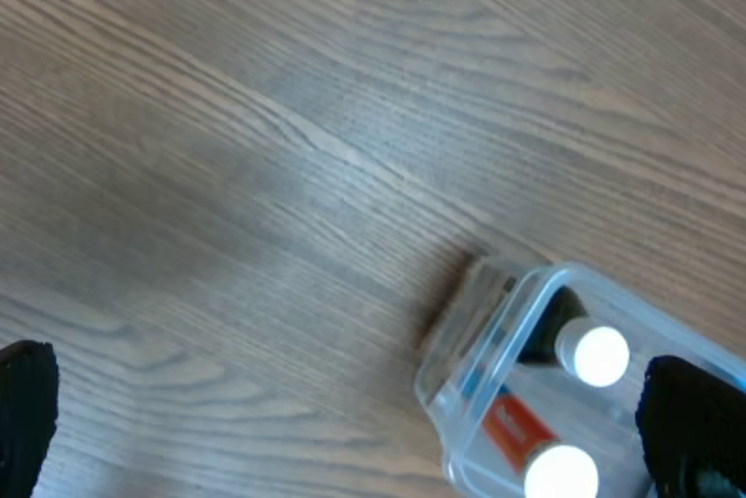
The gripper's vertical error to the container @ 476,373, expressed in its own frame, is 7.0 in down.
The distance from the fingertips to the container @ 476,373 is 10.3 in.
